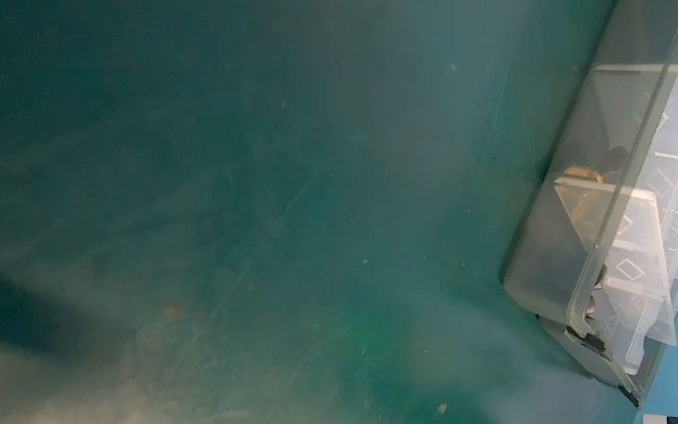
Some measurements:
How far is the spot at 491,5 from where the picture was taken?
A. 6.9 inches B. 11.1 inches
A.
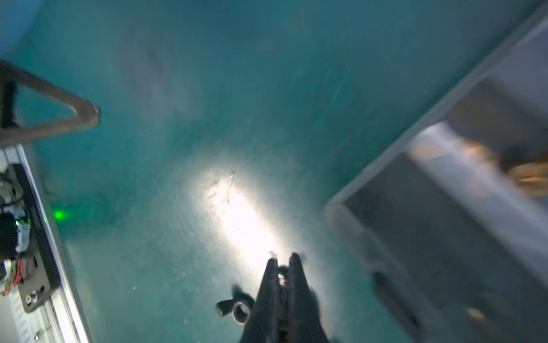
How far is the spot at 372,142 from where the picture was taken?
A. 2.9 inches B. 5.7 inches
B.
